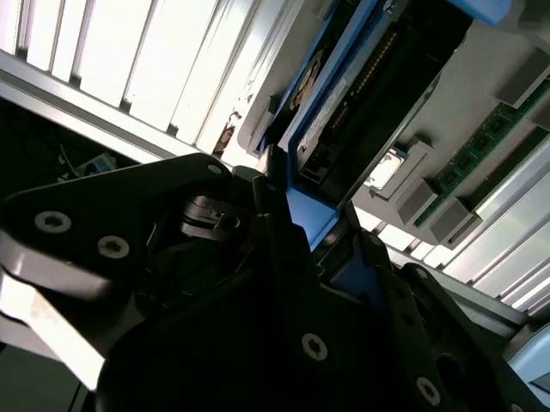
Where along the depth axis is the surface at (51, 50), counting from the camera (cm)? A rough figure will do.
Roughly 25 centimetres
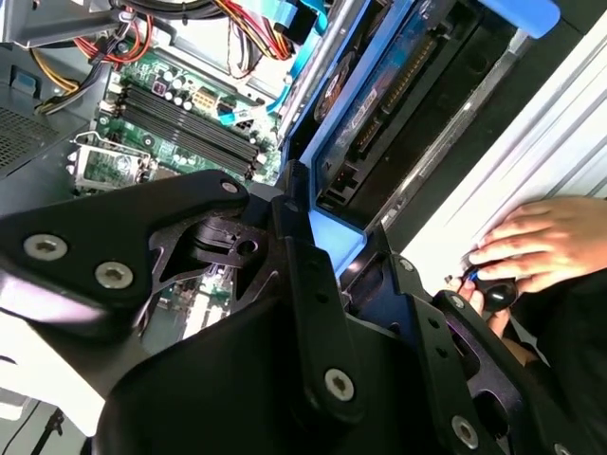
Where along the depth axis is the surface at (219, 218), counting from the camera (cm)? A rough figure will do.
Roughly 10 centimetres
